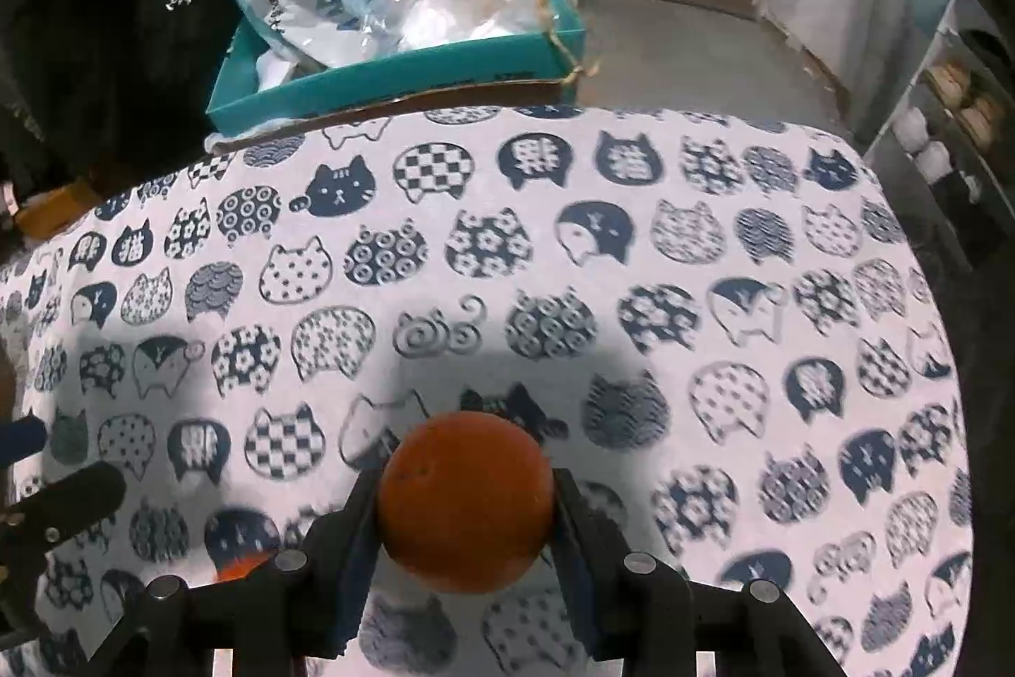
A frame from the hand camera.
**Question:** where is the teal box located at column 527, row 56 relative to the fruit located at column 465, row 495 in camera left/right, up/down, forward/back terms?
**Answer:** 5.4 cm right; 29.5 cm up; 21.0 cm forward

**Question:** Is the fruit located at column 465, row 495 too wide relative to a 2 cm gripper opening? Answer yes or no.
**Answer:** Yes

